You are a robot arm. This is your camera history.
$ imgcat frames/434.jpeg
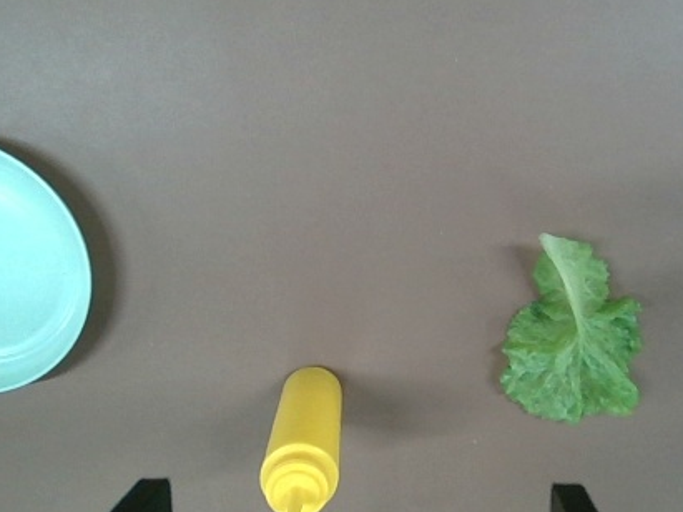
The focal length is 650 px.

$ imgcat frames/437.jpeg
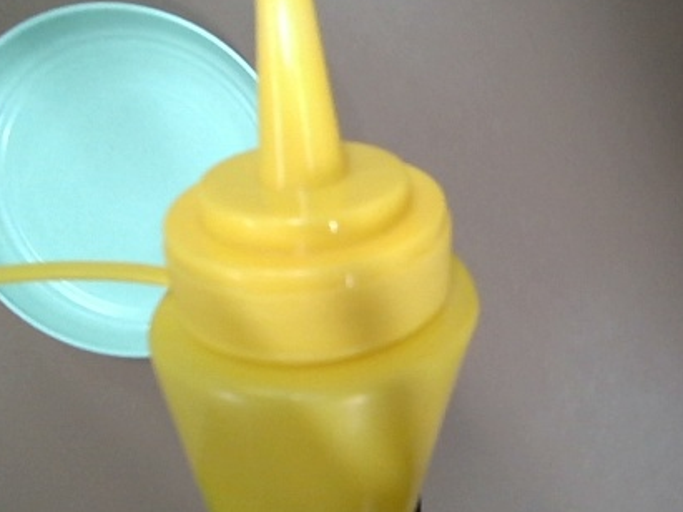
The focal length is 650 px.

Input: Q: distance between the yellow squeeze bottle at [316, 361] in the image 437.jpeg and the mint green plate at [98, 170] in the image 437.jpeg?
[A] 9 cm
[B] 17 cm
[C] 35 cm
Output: C
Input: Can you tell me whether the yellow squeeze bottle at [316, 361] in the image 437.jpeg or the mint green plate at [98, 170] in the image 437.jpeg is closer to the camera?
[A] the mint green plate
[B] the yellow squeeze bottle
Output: B
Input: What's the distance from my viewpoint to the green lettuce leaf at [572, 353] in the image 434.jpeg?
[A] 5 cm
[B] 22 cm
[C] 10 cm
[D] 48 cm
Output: D
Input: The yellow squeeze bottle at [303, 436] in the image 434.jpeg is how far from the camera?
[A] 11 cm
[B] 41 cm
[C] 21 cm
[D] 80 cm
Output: B
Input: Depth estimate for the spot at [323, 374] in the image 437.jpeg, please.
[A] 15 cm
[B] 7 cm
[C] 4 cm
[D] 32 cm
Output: B
